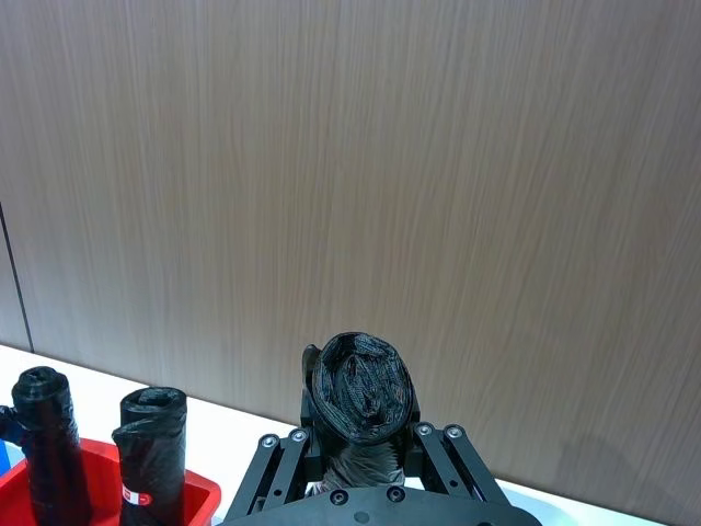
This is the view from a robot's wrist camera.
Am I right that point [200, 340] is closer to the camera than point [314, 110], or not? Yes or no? no
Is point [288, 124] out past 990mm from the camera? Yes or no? no
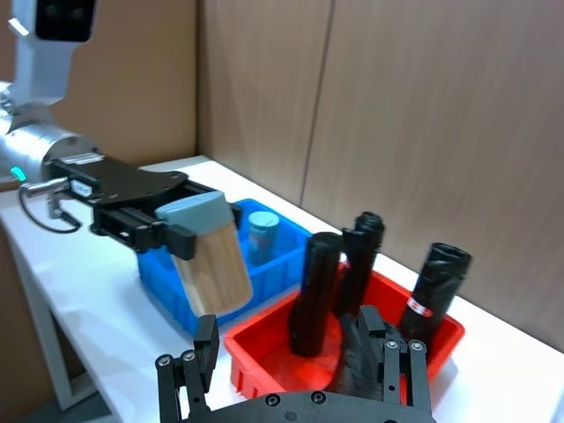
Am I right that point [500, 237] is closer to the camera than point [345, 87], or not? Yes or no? yes
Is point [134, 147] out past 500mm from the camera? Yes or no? yes
